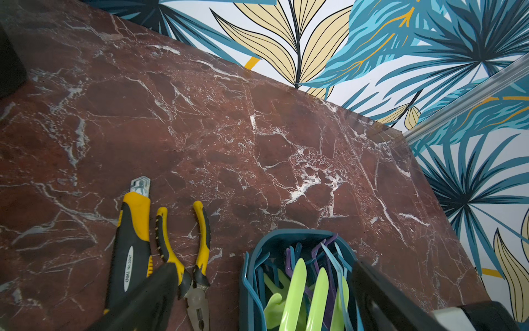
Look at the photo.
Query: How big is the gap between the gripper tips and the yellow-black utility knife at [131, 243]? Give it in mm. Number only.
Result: 173
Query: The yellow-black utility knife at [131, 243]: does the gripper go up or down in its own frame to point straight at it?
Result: down
